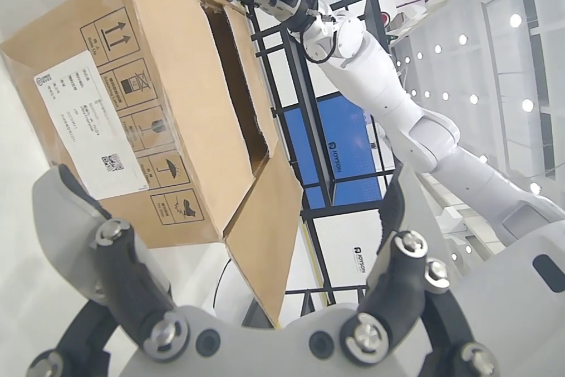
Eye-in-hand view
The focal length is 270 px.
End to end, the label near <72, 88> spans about 12.5 centimeters.
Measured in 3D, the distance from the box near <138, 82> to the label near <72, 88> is 6.8 centimeters.
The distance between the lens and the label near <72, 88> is 22.2 centimeters.
